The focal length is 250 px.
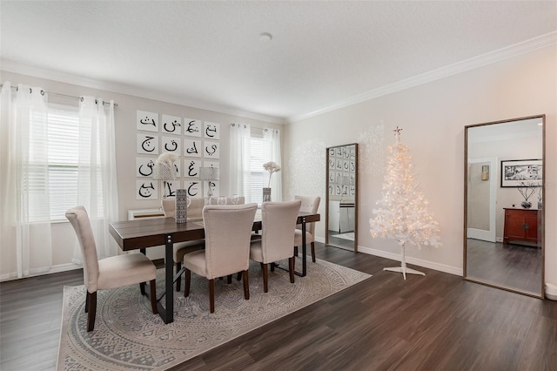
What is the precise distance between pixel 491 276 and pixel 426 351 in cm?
188

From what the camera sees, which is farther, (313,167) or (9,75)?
(313,167)

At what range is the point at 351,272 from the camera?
11.1 ft

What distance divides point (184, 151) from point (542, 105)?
4942 millimetres

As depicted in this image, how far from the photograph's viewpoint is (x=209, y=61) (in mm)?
3137

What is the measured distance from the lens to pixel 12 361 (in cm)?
168

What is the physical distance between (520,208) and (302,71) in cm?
309

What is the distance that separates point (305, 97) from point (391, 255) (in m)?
3.05

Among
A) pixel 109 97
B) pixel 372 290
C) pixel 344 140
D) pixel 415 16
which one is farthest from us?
pixel 344 140

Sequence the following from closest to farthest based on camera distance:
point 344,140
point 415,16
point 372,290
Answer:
1. point 415,16
2. point 372,290
3. point 344,140

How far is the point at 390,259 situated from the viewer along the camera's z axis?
155 inches

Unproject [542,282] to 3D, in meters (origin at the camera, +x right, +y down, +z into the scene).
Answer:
(2.77, 1.02, 2.59)

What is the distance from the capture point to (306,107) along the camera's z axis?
199 inches

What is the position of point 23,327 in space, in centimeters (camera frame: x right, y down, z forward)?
(-215, 120, 209)

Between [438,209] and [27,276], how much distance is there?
18.3 feet

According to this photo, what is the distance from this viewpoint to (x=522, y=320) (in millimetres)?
2201

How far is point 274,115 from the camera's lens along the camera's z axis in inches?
221

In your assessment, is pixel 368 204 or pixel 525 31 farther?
pixel 368 204

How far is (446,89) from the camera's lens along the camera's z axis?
3.36m

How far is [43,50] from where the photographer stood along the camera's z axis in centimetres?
288

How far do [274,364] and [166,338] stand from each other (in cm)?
90

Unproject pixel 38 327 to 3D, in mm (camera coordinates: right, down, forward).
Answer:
(-2048, 1208, 2111)

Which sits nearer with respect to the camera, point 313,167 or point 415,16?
point 415,16
